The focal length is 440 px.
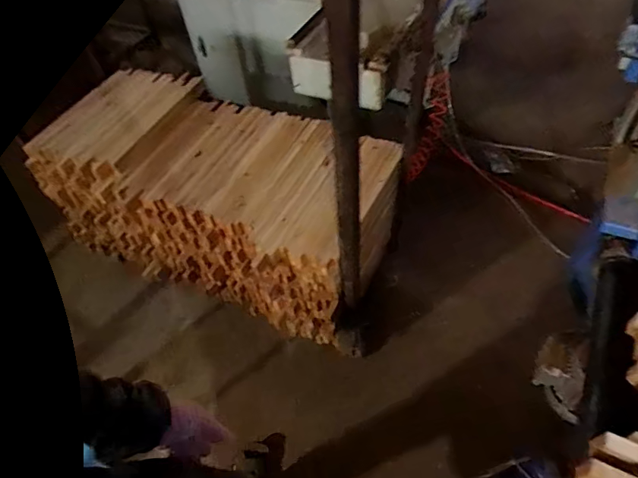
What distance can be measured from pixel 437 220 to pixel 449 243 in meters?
0.117

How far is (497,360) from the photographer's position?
147.3cm

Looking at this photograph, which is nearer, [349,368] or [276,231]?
[276,231]

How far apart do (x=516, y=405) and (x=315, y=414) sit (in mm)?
639

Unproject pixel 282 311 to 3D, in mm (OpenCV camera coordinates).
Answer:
(-115, 226, 1361)

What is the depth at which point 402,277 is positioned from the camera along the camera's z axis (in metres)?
1.802

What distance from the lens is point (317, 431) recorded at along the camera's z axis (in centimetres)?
144.7

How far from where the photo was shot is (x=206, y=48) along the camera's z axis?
7.259ft

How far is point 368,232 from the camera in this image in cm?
127.7

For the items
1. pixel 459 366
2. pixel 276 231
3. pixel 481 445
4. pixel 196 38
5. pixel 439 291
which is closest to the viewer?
pixel 276 231

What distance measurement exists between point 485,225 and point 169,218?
1.230 metres

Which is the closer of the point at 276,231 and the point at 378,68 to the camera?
the point at 276,231

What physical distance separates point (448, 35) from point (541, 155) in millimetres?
689

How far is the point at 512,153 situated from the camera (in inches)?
81.48

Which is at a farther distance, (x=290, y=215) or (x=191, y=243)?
(x=191, y=243)

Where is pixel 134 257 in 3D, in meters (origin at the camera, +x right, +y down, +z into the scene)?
(-0.710, 0.071, 1.677)

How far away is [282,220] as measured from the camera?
1184mm

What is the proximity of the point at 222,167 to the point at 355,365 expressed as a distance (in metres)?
0.830

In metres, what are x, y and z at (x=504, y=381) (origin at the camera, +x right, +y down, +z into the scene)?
(0.606, 0.465, 1.426)

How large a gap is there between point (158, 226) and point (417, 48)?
3.641ft

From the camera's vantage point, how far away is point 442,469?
1324mm

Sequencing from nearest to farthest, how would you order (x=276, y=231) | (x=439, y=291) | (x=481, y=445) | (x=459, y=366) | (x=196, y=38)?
(x=276, y=231) < (x=481, y=445) < (x=459, y=366) < (x=439, y=291) < (x=196, y=38)

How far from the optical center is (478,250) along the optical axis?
5.754ft
